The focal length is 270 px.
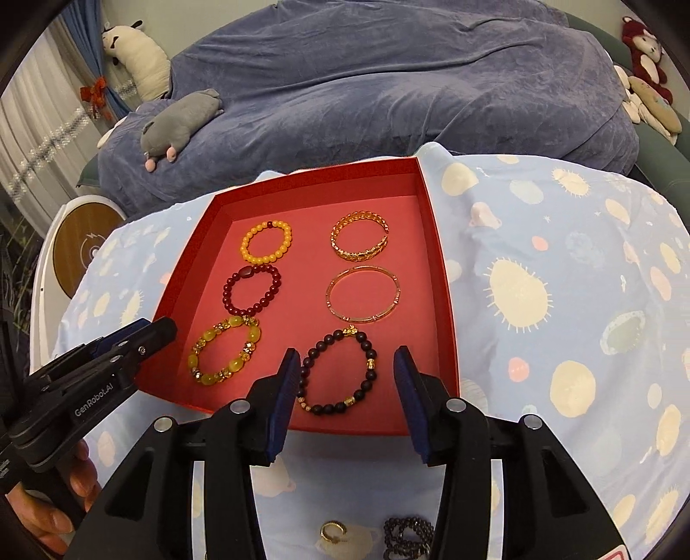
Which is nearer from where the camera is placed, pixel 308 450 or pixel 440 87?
pixel 308 450

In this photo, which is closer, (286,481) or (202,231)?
(286,481)

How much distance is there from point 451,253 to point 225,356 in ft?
0.720

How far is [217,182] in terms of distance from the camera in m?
0.793

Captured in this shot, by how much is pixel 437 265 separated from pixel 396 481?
14.9 cm

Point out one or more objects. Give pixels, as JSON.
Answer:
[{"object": "gold bangle", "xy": [363, 294]}]

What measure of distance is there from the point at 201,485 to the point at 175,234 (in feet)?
1.147

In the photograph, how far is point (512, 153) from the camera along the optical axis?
23.80 inches

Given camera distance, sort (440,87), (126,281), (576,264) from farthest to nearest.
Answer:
1. (440,87)
2. (126,281)
3. (576,264)

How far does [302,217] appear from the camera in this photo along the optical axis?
29.1 centimetres

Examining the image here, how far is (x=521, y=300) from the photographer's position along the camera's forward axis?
0.180 metres

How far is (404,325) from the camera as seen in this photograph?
196 millimetres

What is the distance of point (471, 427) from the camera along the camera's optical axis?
65 mm

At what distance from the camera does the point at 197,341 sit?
0.227 m

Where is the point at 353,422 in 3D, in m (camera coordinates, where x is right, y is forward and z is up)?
(0.005, 0.165, -0.090)

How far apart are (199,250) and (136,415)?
19.7cm

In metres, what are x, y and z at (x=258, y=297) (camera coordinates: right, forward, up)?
(-0.082, 0.241, -0.007)

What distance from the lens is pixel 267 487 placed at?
0.146 meters
